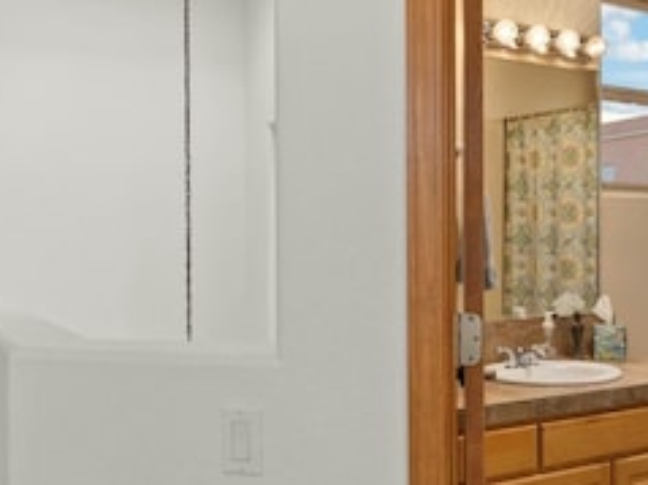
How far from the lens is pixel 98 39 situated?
4.17 m

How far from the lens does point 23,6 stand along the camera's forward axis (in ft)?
13.1

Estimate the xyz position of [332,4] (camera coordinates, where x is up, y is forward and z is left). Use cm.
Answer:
(38, 138, -2)

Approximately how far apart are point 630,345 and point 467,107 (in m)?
2.21

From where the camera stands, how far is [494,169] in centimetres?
310

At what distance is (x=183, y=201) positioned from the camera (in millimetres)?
4366

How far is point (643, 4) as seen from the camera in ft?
11.4

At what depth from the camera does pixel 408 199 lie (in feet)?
4.42

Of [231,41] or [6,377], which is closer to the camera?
[6,377]

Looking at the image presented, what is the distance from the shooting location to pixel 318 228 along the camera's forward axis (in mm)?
1389

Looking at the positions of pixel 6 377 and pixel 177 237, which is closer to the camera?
pixel 6 377

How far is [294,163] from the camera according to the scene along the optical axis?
1396 mm

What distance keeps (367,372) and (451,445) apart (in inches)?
7.0

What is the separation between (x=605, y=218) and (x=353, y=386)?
2.20 meters

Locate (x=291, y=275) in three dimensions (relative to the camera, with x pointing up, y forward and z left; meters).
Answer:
(-0.05, 1.40, 0.05)

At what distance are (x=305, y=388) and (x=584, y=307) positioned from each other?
6.79ft

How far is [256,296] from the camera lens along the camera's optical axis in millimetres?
4461

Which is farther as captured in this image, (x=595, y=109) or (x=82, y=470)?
(x=595, y=109)

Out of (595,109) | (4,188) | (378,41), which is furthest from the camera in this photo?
(4,188)

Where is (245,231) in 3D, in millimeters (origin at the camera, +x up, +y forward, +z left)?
(55, 4543, 403)

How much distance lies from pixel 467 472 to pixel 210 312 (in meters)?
3.15

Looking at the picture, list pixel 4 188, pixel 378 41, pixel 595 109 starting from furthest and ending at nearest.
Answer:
pixel 4 188 > pixel 595 109 > pixel 378 41

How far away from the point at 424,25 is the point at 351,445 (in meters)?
0.68
